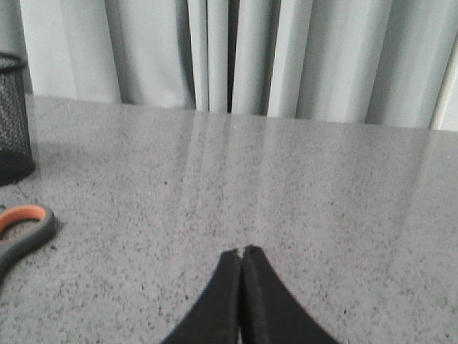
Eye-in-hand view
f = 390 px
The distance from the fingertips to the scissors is 7.4 in.
